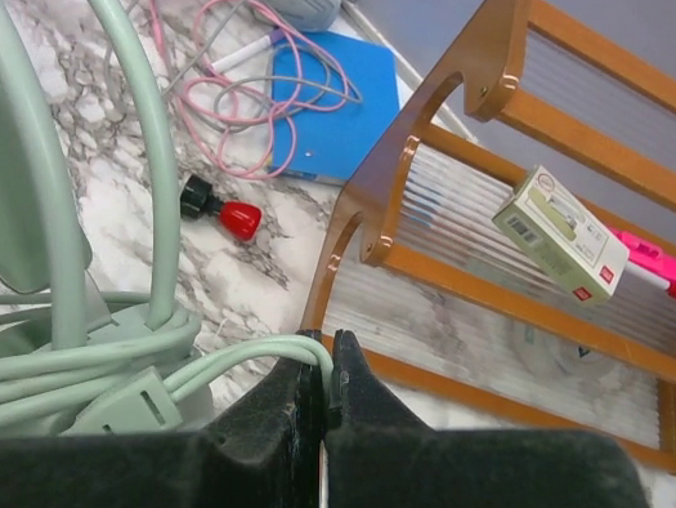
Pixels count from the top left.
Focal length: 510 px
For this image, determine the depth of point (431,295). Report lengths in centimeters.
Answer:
Estimated at 56.3 centimeters.
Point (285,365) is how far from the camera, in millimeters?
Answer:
Somewhere near 111 millimeters.
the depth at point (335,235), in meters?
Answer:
Its depth is about 0.500 meters.
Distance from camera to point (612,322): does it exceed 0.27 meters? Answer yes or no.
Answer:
yes
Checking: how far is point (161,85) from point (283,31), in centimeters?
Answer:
~14.7 centimeters
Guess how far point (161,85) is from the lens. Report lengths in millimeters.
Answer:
Somewhere near 541 millimeters.
